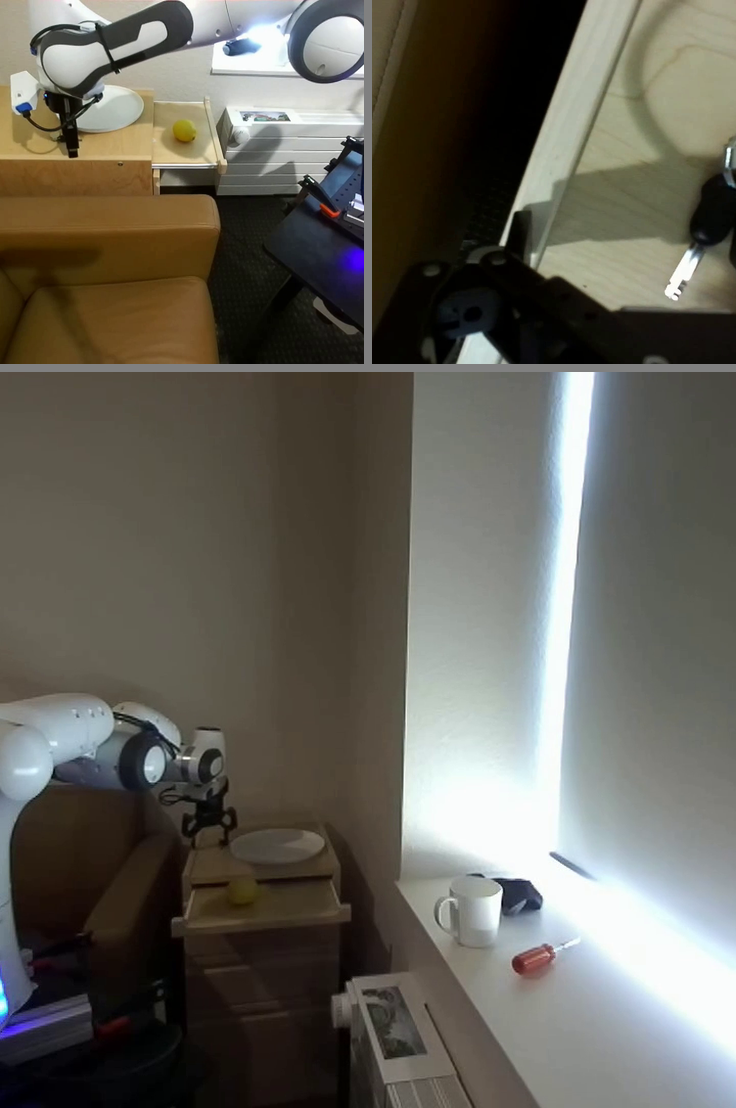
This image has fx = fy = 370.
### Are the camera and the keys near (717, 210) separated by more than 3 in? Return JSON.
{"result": true}

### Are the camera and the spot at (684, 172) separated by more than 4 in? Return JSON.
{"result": true}

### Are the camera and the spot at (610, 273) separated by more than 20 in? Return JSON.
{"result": false}

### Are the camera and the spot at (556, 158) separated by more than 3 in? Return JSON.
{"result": true}

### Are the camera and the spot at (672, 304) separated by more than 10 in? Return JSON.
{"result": false}

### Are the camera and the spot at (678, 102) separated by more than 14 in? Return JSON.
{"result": false}

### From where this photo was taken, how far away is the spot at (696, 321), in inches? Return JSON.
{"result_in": 3.6}

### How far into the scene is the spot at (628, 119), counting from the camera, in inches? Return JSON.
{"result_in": 6.0}

